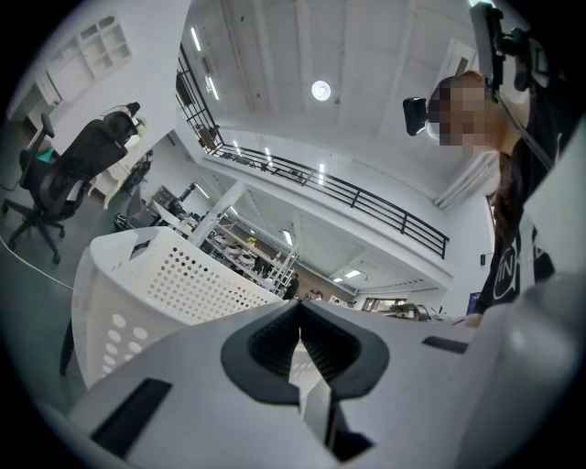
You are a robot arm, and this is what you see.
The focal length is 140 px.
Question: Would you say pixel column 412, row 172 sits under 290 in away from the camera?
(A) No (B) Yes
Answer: (B) Yes

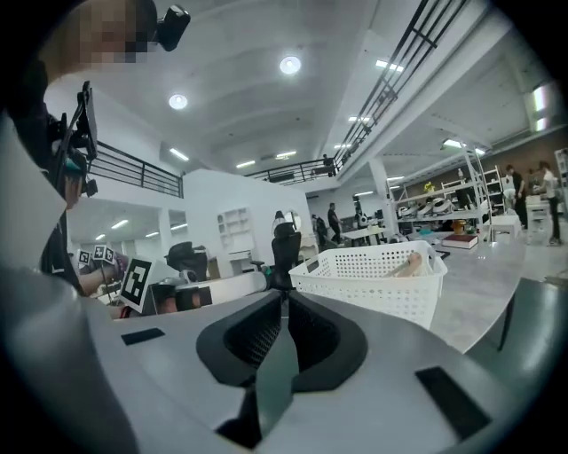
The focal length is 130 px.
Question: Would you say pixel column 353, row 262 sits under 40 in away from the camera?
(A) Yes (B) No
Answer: (A) Yes

